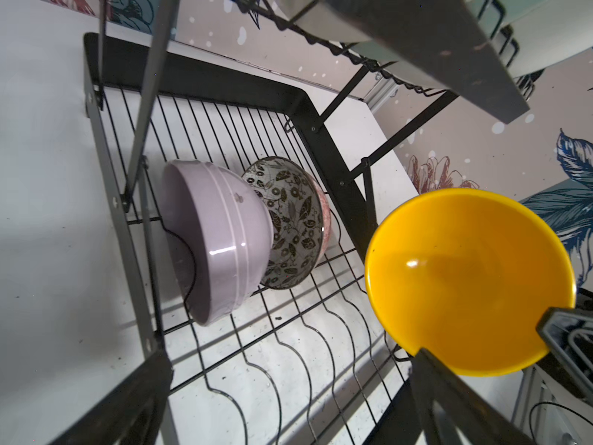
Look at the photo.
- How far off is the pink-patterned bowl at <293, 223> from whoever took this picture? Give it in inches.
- 11.0 inches
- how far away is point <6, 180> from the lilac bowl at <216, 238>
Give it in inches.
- 7.7 inches
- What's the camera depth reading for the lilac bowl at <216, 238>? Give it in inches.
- 5.6 inches
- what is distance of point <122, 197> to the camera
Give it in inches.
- 6.4 inches
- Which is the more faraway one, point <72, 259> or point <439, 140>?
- point <439, 140>
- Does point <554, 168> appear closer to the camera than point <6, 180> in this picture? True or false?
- false
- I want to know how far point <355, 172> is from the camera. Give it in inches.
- 13.4 inches
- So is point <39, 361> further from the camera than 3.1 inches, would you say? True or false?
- true
